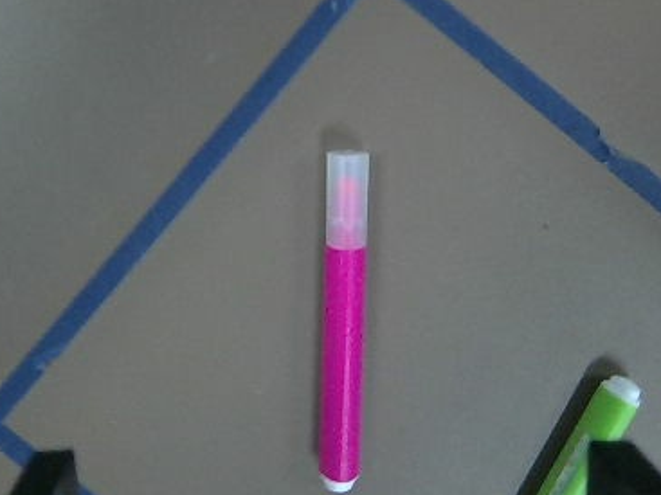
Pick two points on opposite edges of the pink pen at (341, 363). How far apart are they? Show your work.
True size ≈ 13.2 cm
Endpoints: (338, 492), (348, 152)
Apparent size = √((348 − 338)² + (492 − 152)²) = 340 px
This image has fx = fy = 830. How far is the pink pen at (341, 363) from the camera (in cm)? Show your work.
Distance = focal length × true size / apparent size = 830 × 13.2 / 340 = 32.2 cm
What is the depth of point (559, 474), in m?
0.318
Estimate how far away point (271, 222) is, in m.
0.319
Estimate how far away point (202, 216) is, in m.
0.320
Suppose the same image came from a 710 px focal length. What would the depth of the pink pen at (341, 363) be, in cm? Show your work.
Distance = focal length × true size / apparent size = 710 × 13.2 / 340 = 27.6 cm
